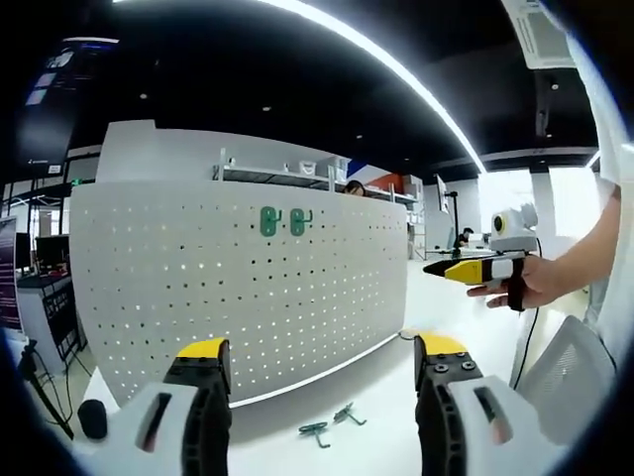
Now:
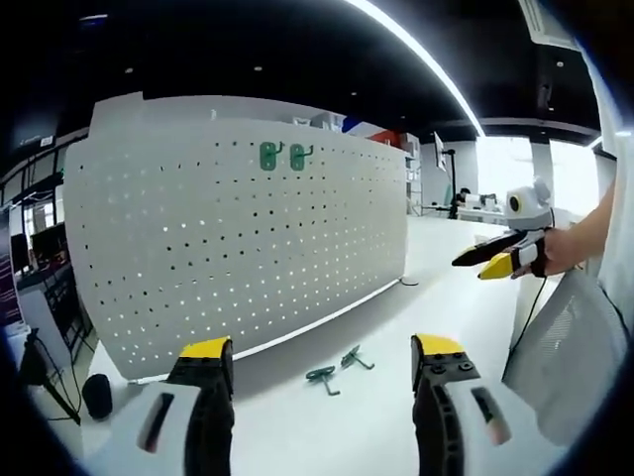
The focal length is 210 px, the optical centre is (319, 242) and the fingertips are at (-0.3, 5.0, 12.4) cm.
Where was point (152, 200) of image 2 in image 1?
[154, 239]
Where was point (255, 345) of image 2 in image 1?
[250, 395]
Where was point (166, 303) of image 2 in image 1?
[162, 338]
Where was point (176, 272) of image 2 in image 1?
[174, 310]
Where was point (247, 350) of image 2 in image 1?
[243, 400]
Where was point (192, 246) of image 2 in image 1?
[191, 287]
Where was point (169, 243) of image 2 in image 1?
[169, 282]
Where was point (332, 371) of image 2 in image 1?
[324, 425]
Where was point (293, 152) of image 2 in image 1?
[293, 217]
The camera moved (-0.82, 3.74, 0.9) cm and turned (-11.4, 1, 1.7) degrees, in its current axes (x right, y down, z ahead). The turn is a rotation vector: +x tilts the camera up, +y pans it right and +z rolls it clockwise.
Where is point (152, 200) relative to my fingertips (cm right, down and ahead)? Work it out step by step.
Same point in image 1: (154, 239)
Lens distortion: too large to triangulate
Depth ≈ 19.5 cm
Right of the camera ≈ -20.8 cm
Down from the camera ≈ -5.1 cm
From the fingertips = (right, down, depth) - fingertips = (-20.8, -5.1, 19.5) - (-0.3, 5.0, 12.4) = (-20.5, -10.1, 7.1) cm
Between the fingers? no
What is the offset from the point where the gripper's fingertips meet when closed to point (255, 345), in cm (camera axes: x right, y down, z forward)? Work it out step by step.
Same point in image 1: (250, 395)
Lens distortion: too large to triangulate
Depth ≈ 31.6 cm
Right of the camera ≈ -11.1 cm
Down from the camera ≈ 17.7 cm
From the fingertips = (right, down, depth) - fingertips = (-11.1, 17.7, 31.6) - (-0.3, 5.0, 12.4) = (-10.8, 12.7, 19.2) cm
Between the fingers? no
